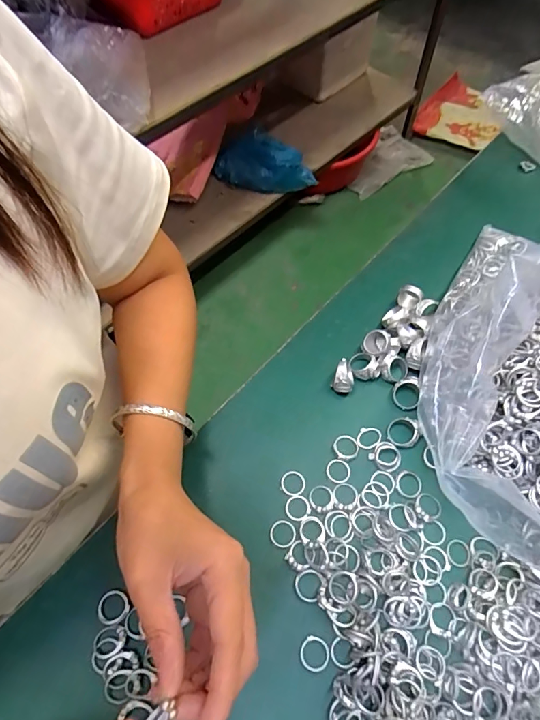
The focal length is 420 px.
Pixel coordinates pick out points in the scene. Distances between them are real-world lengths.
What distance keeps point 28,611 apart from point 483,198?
0.615 metres

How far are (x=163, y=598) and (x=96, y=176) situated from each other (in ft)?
0.807

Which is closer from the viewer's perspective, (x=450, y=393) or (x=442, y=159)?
(x=450, y=393)

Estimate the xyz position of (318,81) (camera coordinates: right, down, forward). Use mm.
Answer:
(146, -848, 1289)

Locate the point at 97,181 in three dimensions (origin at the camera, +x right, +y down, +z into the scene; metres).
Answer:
(-0.108, -0.111, 0.263)

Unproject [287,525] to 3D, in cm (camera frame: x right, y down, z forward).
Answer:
(1.4, 13.2, 33.9)

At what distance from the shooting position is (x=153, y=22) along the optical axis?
0.932 metres

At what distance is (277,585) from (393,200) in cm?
141.8

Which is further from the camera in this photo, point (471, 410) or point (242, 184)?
point (242, 184)

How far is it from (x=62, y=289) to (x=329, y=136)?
1267 mm

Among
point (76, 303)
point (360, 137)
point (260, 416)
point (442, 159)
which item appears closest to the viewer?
point (76, 303)

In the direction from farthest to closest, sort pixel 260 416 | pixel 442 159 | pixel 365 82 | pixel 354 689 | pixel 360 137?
pixel 442 159 → pixel 365 82 → pixel 360 137 → pixel 260 416 → pixel 354 689

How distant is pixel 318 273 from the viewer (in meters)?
1.319

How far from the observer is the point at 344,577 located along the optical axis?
1.058 feet

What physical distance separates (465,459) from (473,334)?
0.107 m

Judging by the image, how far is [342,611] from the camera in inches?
12.02

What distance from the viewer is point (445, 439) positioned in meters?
0.345

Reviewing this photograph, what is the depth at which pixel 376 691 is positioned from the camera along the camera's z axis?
28.4 centimetres

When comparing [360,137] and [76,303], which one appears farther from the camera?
[360,137]

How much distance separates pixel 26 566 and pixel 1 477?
105 mm

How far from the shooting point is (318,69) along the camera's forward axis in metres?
1.233

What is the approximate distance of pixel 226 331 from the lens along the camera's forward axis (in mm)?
1315

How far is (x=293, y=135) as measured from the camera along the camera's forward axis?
1.325 metres
